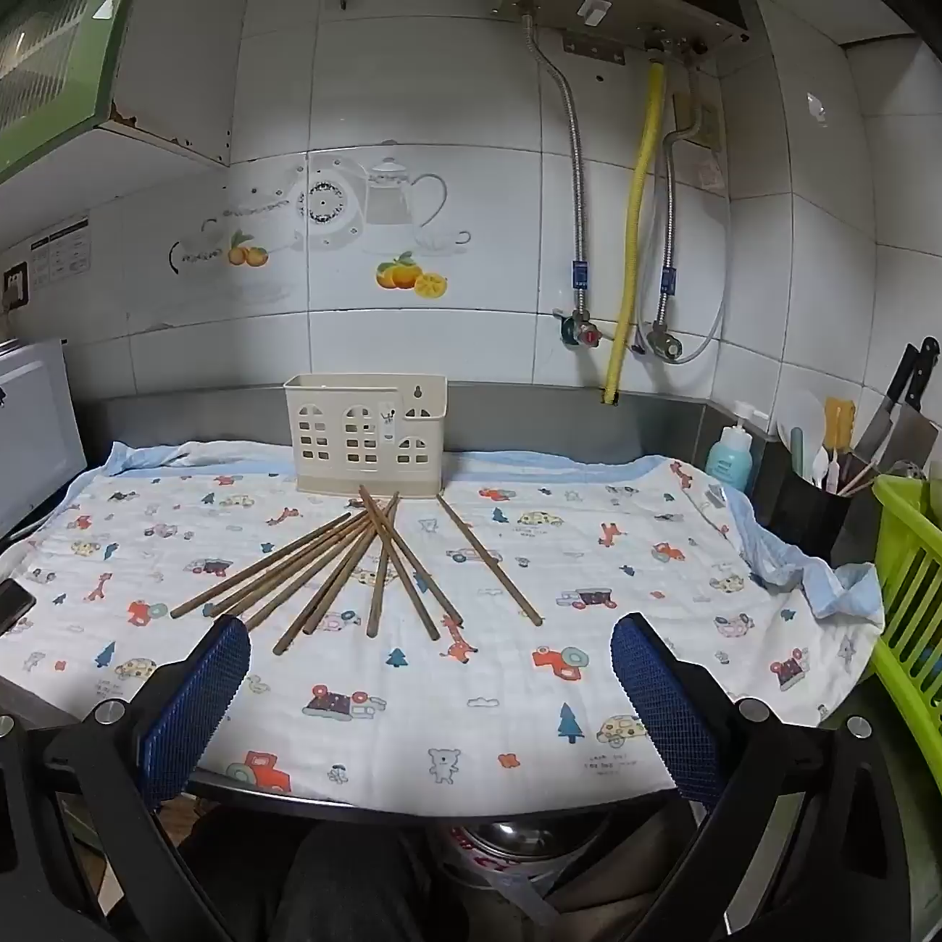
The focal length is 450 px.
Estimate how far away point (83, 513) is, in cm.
50.7
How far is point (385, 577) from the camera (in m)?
0.423
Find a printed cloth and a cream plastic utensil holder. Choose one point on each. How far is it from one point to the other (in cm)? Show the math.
Printed cloth: at (506, 714), depth ≈ 28.3 cm
Cream plastic utensil holder: at (373, 430), depth ≈ 52.2 cm
Offset in the image plane ≈ 25.9 cm
Depth offset = 52.2 − 28.3 = 23.9 cm
Total distance = √(offset in the image plane² + depth offset²) = √(25.9² + 23.9²) = 35.2 cm
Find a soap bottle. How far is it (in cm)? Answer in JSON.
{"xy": [731, 462], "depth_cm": 50.2}
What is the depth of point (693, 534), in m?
0.481
